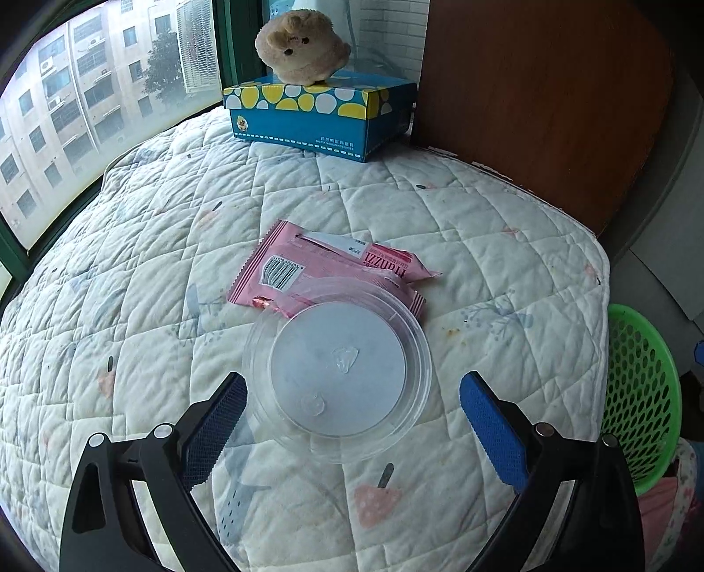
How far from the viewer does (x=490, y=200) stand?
0.832 ft

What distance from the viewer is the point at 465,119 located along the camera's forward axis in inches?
10.22

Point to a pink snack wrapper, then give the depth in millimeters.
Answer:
[317,269], 170 millimeters

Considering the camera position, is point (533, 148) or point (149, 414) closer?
point (149, 414)

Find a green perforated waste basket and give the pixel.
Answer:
(638, 396)

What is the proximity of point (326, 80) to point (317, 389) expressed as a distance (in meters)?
0.320

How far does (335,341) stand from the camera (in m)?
0.148

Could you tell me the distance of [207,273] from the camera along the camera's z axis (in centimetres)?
19.7

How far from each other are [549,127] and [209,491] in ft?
1.474

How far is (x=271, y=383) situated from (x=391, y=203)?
0.189 meters

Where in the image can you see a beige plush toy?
(304, 49)

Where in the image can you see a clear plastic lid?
(338, 374)

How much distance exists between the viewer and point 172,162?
31.5 centimetres

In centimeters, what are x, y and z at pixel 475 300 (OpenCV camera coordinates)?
(9.2, 0.1, 18.4)

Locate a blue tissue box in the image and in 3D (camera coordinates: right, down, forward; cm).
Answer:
(317, 119), at (-3.7, -20.0, 25.2)

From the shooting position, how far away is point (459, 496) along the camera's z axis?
0.373 ft

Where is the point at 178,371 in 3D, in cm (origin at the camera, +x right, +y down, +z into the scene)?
(-11.7, 4.9, 15.3)

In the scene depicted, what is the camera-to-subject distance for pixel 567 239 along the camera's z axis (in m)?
0.229

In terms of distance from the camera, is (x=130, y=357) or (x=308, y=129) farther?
(x=308, y=129)

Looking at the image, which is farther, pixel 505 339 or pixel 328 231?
pixel 328 231

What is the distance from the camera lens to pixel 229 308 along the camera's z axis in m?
0.180

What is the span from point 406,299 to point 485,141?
26.1 cm
